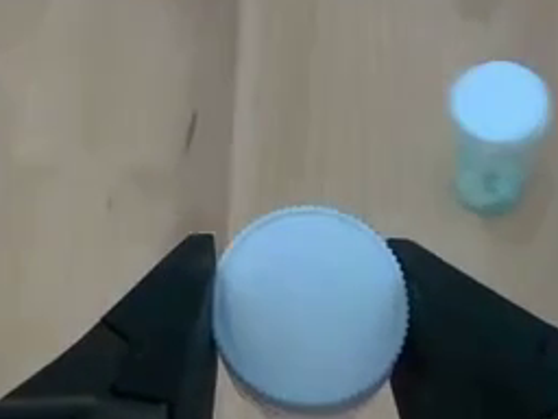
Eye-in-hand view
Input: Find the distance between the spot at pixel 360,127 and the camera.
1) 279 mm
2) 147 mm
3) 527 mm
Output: 1
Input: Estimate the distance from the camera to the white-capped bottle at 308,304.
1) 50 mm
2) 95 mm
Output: 2
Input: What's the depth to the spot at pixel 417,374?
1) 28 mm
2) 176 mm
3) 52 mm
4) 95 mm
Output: 4
